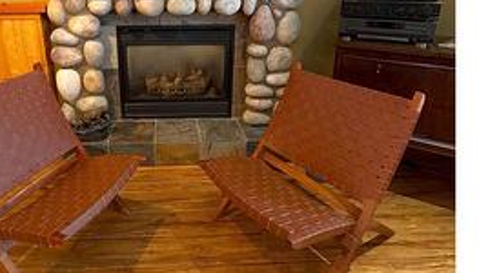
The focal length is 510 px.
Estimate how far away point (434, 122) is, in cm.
295.7
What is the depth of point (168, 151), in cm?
345.0
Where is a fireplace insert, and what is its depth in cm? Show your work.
Location: (175, 70)
Edge pixels: (119, 70), (232, 71)
Size in the image = sqrt((232 - 119)^2 + (71 - 70)^2) = 113 px
Actual size ≈ 84.7 cm
Depth = focal length * actual size / size in the image = 510 * 84.7 / 113 = 382.3 cm
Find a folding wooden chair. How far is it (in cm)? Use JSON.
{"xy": [19, 170], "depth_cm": 247.4}
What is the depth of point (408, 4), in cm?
300.4
